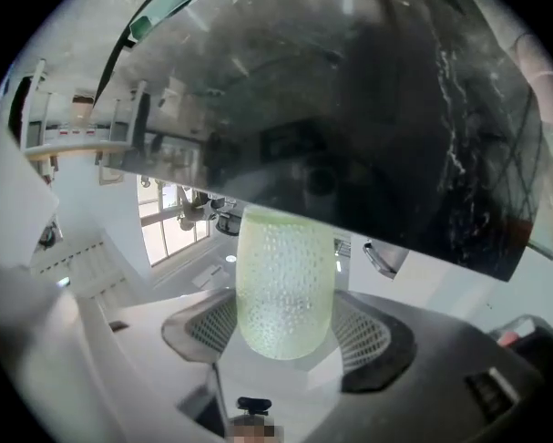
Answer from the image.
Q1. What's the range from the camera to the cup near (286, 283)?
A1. It's roughly 8.6 centimeters from the lens.

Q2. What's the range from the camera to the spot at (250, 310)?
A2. It's roughly 9.0 centimeters from the lens.

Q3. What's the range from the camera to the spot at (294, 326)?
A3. It's roughly 8.6 centimeters from the lens.

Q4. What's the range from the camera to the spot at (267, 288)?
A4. It's roughly 8.8 centimeters from the lens.

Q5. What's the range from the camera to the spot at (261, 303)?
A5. It's roughly 8.8 centimeters from the lens.

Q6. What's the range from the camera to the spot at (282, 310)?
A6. It's roughly 8.7 centimeters from the lens.

